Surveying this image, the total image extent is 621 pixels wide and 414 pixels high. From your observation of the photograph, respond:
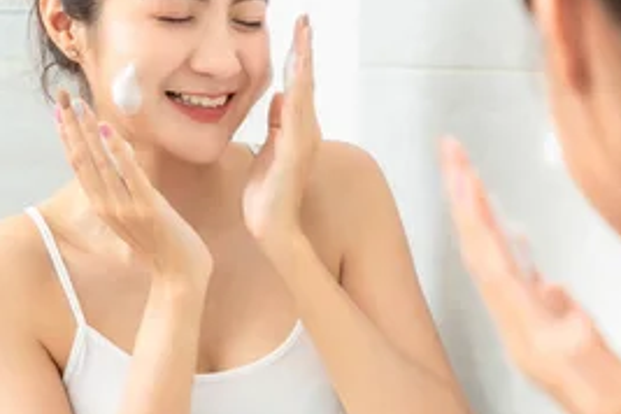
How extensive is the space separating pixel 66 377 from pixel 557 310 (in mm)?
280

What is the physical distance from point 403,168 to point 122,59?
7.4 inches

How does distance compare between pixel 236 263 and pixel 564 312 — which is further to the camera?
pixel 236 263

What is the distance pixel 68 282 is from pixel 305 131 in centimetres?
16

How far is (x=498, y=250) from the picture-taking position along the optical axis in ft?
2.18

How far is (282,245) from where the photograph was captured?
2.74ft

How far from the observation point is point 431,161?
873mm

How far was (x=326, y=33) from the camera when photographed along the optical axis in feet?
2.79

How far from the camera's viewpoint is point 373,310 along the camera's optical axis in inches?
34.0

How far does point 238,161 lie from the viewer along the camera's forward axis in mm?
826

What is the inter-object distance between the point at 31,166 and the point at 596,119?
1.30 feet

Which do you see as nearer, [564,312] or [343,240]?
[564,312]

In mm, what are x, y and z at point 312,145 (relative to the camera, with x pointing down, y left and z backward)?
(-37, -1, -849)

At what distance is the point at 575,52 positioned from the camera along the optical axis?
51 cm

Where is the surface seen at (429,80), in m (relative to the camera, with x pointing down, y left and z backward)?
(-0.08, -0.07, -0.87)

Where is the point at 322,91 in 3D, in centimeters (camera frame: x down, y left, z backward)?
(-7, -1, -85)

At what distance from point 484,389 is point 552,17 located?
411 millimetres

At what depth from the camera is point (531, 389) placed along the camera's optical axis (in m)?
0.86

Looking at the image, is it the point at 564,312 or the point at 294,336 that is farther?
the point at 294,336

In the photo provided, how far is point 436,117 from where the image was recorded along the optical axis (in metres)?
0.87

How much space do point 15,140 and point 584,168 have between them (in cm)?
39
